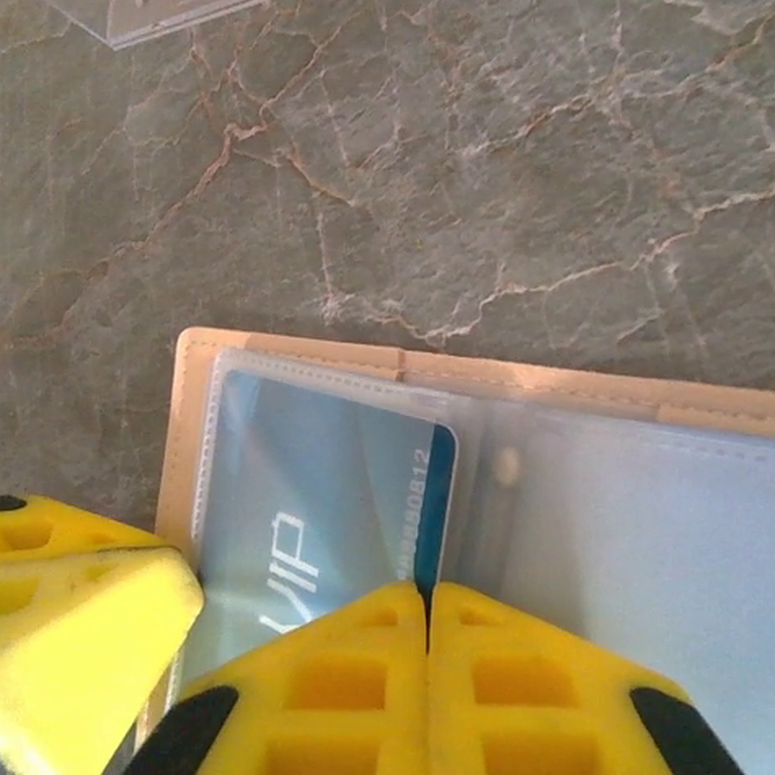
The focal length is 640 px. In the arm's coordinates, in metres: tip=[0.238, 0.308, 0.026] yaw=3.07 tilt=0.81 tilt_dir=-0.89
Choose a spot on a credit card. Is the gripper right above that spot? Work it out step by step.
Credit card: at (312, 482)
Where the gripper would land: (473, 603)
Gap right in the image ≈ -0.026 m
Gap up in the image ≈ 0.018 m
Image right, in the arm's axes = (cos(yaw), sin(yaw)) = (cos(3.07), sin(3.07)) = (-0.997, 0.072)
Image up, in the arm's axes = (-sin(yaw), cos(yaw)) = (-0.072, -0.997)
Move = gap right × image right + gap up × image up = -0.026 × (-0.997, 0.072) + 0.018 × (-0.072, -0.997) = (0.025, -0.020) m
New position = tip + move = (0.238, 0.308) + (0.025, -0.020) = (0.263, 0.288) m
Distance to move = √(0.025² + (-0.020)²) = 0.032 m
Lined up (within 0.02 m)? 0.032 ≥ 0.02, so no
